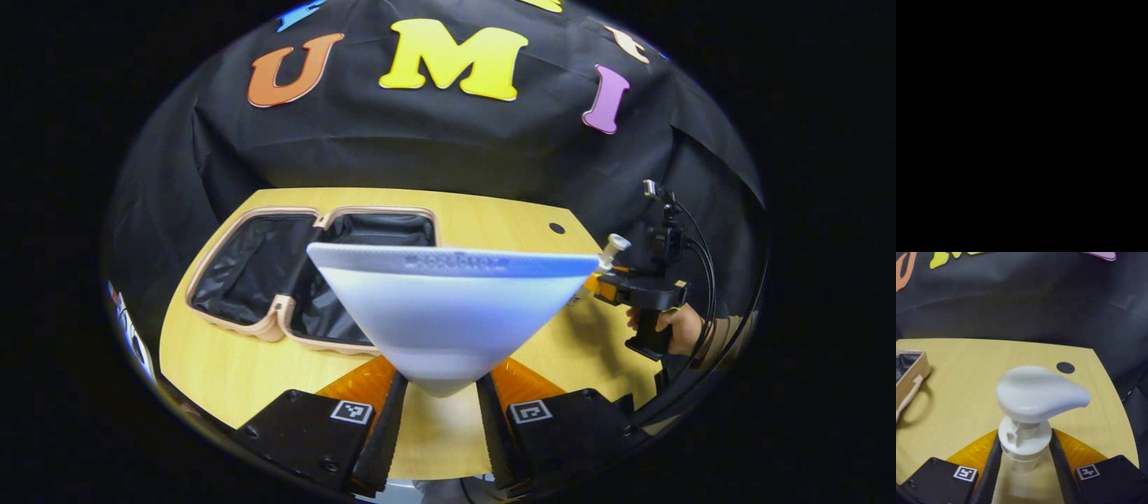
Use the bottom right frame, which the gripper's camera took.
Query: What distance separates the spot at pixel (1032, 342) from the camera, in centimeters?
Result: Its depth is about 52.5 cm.
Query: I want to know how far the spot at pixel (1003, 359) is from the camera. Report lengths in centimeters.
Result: Approximately 44.2 cm.
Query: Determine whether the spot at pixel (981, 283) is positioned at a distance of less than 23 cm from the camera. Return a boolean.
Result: False
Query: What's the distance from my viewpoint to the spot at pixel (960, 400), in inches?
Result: I'd say 12.5 in.
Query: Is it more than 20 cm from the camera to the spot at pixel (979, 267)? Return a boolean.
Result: True
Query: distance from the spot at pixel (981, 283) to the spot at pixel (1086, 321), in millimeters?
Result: My estimate is 382 mm.
